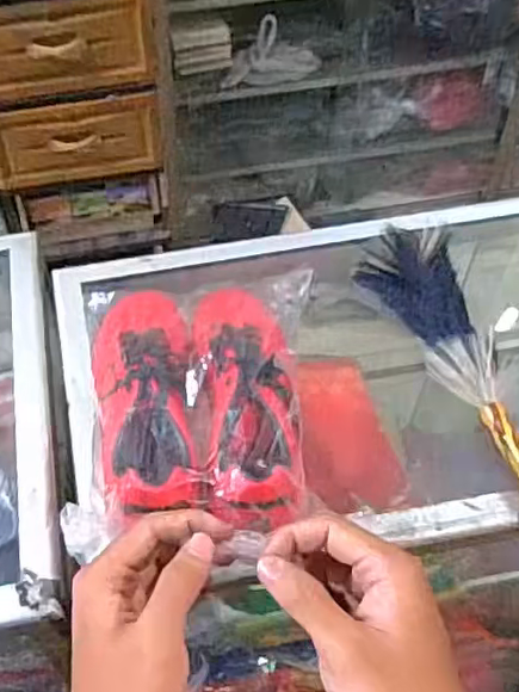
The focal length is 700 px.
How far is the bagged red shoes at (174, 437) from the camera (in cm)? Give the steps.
Edge pixels: (237, 287), (237, 527)
Actual size ≈ 19.4 cm
Size in pixels = 527 − 287 = 240 px
Depth = focal length × actual size ÷ size in pixels = 700 × 19.4 ÷ 240 = 56.6 cm
